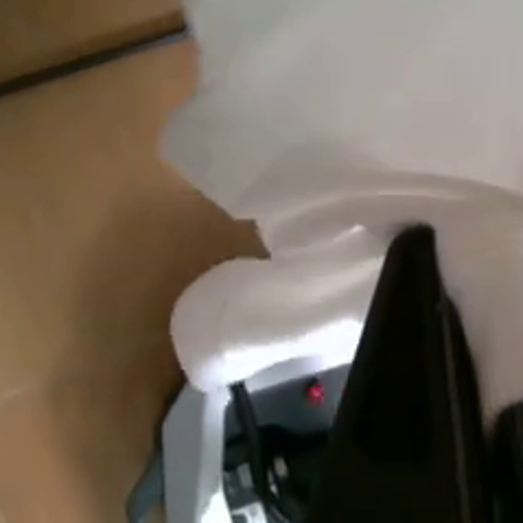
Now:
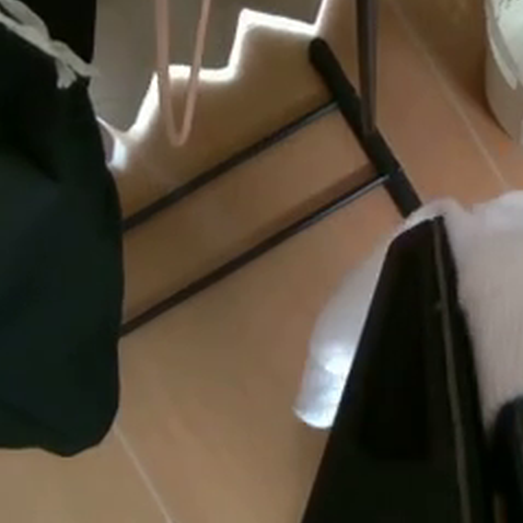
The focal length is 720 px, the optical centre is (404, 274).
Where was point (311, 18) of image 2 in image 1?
out of view
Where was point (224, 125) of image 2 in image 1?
out of view
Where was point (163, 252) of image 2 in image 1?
out of view
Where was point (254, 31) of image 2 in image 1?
out of view
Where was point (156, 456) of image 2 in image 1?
out of view
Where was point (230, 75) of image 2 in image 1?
out of view
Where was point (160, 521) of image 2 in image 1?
out of view
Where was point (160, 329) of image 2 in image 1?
out of view
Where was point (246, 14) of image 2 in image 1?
out of view
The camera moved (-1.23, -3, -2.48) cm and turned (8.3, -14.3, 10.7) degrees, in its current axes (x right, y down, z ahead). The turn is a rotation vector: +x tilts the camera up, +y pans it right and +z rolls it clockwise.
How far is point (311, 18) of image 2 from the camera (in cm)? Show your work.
Match in image 1: out of view, so can't triangulate
Depth ≈ 129.4 cm
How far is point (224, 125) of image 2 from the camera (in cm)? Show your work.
Match in image 1: out of view, so can't triangulate
Depth ≈ 132.8 cm
